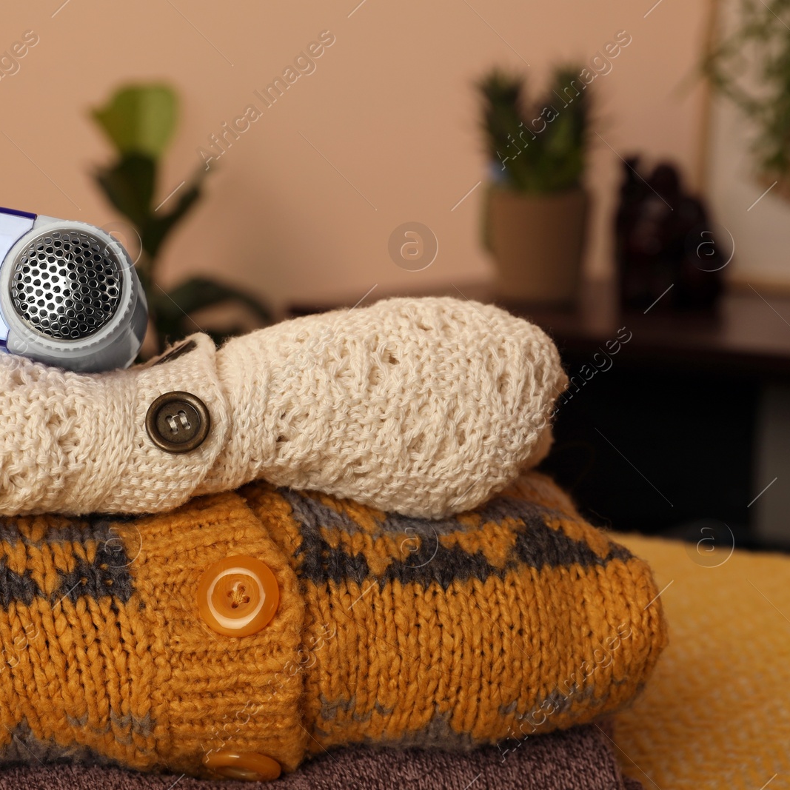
Q1. Tell me how wide the terracotta plant pot located at x=537, y=244 is. Report lengths in m.
A1. about 0.09 m

Q2. Could you tell me whether the metal mesh shaver head located at x=72, y=298 would fit into a gap 0.03 m wide?
A2. no

Q3. I'd like to know which is nearer the camera: the metal mesh shaver head located at x=72, y=298 or the green leaf located at x=213, y=296.
A3. the metal mesh shaver head

